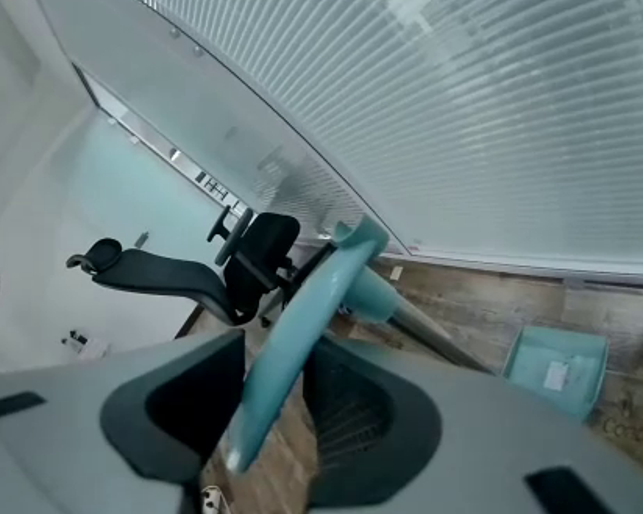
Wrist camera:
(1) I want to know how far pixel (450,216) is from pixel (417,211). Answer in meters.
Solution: approx. 0.104 m
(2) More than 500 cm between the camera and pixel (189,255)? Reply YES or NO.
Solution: NO
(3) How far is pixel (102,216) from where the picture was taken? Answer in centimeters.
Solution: approx. 167.8 cm
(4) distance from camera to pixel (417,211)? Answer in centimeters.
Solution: approx. 73.5 cm
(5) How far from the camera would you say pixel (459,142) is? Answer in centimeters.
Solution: approx. 44.5 cm
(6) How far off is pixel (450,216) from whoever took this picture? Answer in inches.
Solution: approx. 26.4 in
